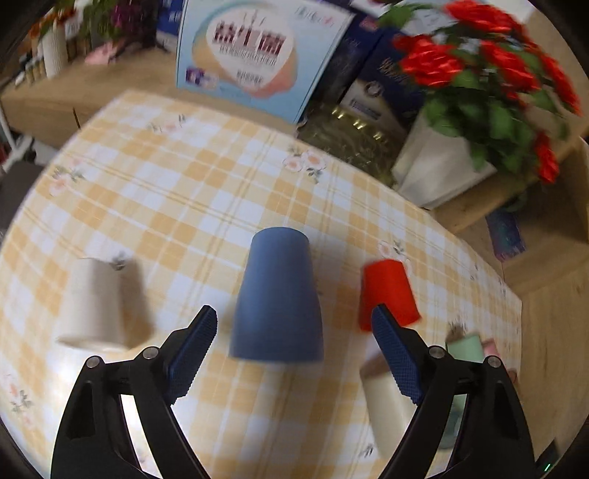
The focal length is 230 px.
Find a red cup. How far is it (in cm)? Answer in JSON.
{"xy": [385, 282], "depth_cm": 20.9}
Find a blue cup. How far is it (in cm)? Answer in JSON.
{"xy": [277, 321], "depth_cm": 13.9}
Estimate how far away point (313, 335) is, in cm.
14.3
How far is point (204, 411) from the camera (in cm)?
14.5
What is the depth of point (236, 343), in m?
0.138
